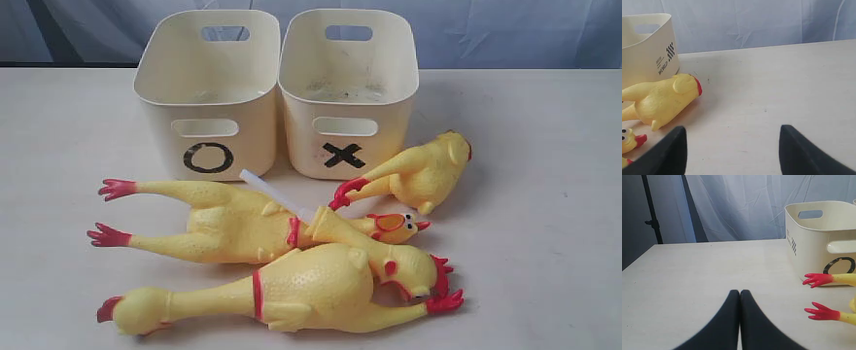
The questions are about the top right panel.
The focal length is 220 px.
How far forward must the end effector still travel before its fingertips draw even with the short chicken near (659, 100)? The short chicken near (659, 100): 238 millimetres.
Sideways distance, fingertips to the short chicken near (659, 100)? My estimate is 123 millimetres left.
